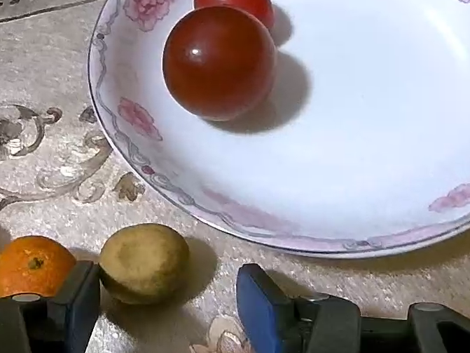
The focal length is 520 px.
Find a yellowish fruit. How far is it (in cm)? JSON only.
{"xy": [144, 262], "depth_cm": 14.4}
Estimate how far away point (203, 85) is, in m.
0.176
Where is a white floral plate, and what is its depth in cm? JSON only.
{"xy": [412, 189], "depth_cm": 16.3}
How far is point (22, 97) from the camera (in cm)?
23.2
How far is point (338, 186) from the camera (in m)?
0.174
